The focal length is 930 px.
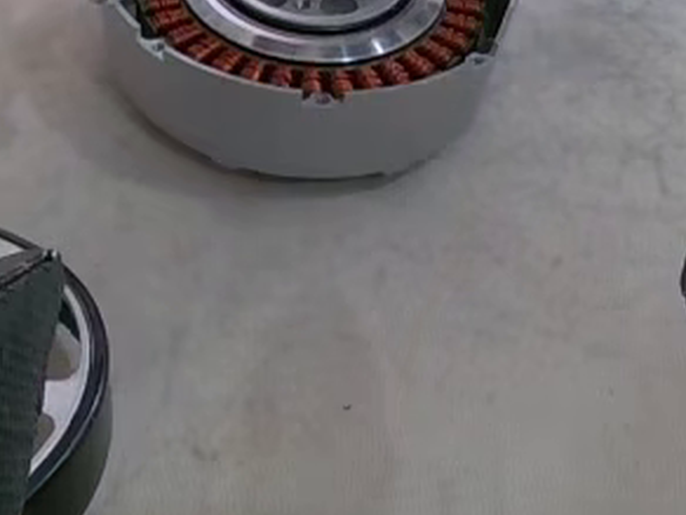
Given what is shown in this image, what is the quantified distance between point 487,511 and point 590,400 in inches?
1.18

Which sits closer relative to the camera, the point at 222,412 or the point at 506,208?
the point at 222,412

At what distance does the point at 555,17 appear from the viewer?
23.4 centimetres

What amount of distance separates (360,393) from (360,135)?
0.164 feet

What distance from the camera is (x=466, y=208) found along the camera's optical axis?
0.633 feet

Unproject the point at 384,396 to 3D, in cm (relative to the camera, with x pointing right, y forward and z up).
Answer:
(0.7, 16.5, -2.4)

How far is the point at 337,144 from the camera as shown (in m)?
0.180

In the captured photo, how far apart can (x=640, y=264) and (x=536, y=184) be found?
27 mm

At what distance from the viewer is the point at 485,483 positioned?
0.158m

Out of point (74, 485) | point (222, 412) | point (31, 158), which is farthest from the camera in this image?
point (31, 158)

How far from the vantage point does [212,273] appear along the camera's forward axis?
175mm

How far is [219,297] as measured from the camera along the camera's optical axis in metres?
0.172

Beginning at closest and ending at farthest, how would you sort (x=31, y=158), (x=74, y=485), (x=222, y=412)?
(x=74, y=485), (x=222, y=412), (x=31, y=158)

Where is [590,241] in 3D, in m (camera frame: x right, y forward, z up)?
(0.050, 0.192, 0.004)

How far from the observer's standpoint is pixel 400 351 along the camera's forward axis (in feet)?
0.561

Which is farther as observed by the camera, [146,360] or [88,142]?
[88,142]

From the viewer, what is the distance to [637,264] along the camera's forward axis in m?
0.190

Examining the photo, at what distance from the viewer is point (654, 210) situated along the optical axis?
20.0cm

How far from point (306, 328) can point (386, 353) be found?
0.015 meters

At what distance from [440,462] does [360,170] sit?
0.060m

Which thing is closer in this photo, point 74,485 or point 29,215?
point 74,485

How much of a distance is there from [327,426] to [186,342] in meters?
0.029

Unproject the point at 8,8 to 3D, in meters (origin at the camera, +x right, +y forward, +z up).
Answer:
(-0.080, 0.212, 0.059)
